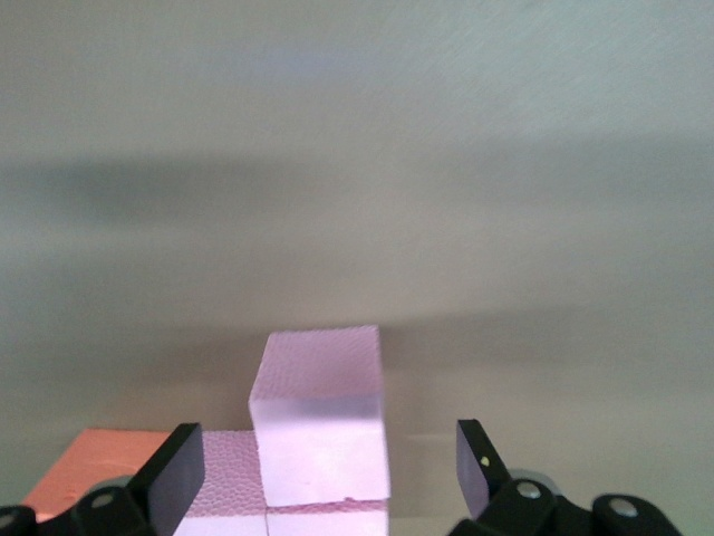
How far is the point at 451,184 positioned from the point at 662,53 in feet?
0.36

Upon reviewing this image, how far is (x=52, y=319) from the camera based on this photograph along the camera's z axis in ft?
0.78

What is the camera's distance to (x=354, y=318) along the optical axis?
9.32 inches

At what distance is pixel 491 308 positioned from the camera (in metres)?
0.24

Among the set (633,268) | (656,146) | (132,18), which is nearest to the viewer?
(132,18)

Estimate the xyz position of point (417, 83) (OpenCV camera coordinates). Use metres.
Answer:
(0.026, -0.085, 0.196)

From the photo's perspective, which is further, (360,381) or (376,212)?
(376,212)

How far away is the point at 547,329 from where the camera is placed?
0.792 feet

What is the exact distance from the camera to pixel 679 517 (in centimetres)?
29.4

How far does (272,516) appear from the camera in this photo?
0.691 ft

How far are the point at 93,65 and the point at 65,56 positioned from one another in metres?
0.01

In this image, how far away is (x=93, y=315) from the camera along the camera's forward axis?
237 millimetres

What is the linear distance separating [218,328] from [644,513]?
0.20 m

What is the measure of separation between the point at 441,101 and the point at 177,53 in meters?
0.12

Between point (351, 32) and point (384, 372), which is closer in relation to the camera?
point (351, 32)

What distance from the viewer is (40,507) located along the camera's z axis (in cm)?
21.0

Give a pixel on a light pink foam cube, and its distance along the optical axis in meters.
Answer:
[321, 430], 0.189 meters

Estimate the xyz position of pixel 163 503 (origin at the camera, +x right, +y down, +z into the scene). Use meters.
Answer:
(-0.054, 0.064, 0.118)
